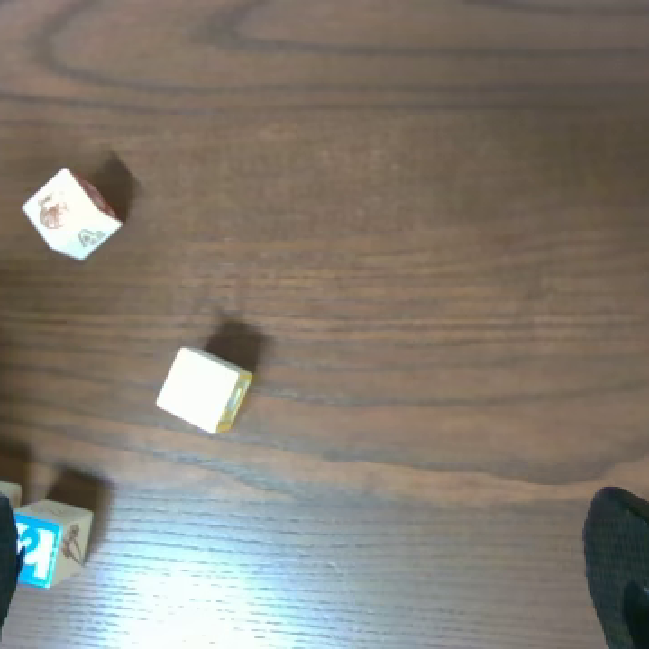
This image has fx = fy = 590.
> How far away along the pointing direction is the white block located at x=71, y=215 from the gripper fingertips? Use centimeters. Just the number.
20.8
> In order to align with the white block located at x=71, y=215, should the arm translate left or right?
left
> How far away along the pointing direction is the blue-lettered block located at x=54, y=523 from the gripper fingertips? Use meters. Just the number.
0.134
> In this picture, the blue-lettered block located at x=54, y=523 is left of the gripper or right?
left
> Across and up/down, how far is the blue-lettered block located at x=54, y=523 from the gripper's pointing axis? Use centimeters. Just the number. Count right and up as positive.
[-11.1, -12.6]
